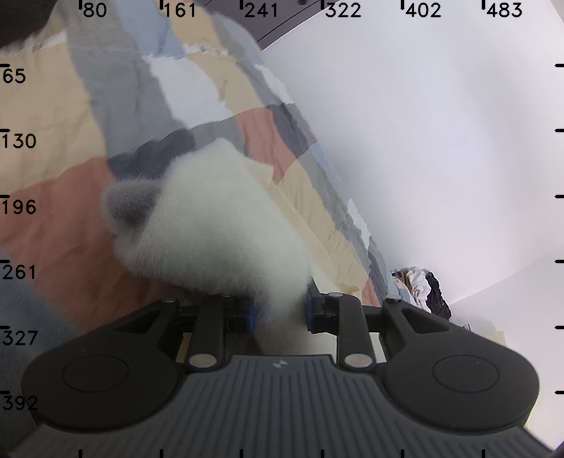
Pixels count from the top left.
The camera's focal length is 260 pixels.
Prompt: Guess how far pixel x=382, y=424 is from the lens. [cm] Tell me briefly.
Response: Roughly 4 cm from the viewpoint.

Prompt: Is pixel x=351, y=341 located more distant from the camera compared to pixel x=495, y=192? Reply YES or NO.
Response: NO

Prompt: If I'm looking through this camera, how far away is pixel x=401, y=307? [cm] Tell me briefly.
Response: Estimated at 9 cm.

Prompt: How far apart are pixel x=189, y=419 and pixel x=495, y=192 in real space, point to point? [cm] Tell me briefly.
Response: About 175 cm apart.

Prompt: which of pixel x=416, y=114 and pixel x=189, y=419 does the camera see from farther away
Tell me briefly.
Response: Pixel x=416, y=114, I'd say.

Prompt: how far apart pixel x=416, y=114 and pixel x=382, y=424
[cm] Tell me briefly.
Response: approx 148 cm

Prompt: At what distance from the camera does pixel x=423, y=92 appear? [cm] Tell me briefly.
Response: Close to 112 cm.

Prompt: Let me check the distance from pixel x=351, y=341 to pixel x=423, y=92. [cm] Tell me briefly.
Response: Roughly 146 cm.

